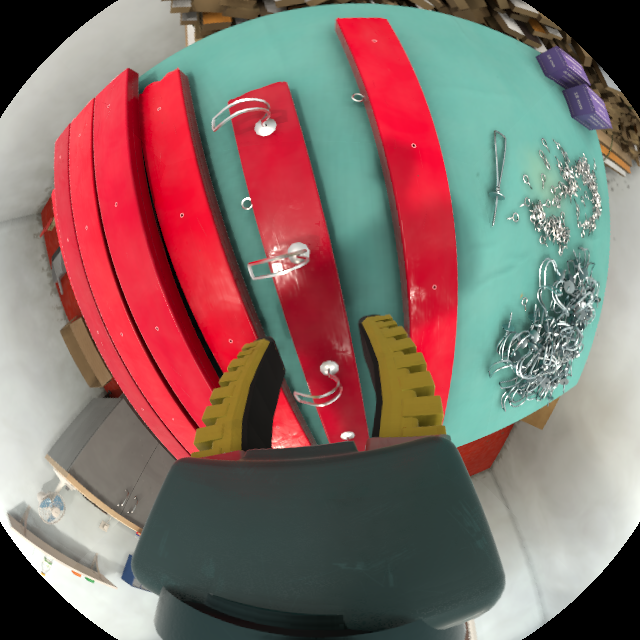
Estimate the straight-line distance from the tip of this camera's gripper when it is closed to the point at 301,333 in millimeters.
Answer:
33

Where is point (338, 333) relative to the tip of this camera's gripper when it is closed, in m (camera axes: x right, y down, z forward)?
(0.014, -0.009, 0.029)

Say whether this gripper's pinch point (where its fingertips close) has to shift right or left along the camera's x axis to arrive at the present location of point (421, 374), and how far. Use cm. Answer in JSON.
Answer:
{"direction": "right", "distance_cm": 3.7}

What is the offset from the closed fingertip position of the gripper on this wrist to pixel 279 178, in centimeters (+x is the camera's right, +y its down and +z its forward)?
(-2.6, -10.9, -1.5)

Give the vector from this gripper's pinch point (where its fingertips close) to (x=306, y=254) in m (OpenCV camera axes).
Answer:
(-0.009, -0.061, 0.004)

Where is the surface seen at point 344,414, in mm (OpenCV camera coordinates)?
(23, 90, 203)

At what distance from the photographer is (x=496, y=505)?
1.25 meters

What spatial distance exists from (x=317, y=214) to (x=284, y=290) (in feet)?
0.18

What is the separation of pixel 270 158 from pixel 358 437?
26.0 cm

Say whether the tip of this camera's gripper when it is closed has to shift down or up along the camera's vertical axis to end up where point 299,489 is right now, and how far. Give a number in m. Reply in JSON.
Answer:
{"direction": "down", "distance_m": 0.016}

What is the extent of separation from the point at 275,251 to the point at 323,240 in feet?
0.11

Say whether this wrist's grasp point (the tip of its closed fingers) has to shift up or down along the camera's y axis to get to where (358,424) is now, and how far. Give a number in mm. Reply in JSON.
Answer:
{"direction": "down", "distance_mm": 85}

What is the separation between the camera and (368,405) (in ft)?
0.73

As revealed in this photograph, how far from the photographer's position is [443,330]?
0.17 metres

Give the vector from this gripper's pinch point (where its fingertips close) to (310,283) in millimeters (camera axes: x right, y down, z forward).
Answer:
(-6, -44, 14)

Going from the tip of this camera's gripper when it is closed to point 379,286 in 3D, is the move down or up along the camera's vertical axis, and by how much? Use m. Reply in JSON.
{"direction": "up", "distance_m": 0.045}

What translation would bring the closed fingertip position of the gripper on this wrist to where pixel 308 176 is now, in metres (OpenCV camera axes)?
(-0.007, -0.109, -0.015)

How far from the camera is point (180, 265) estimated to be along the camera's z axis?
0.483 feet

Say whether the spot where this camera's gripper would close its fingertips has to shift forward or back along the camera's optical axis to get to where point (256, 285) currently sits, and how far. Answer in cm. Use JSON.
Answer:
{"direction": "forward", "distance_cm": 3.4}

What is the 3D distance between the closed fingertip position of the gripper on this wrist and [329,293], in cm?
4.1
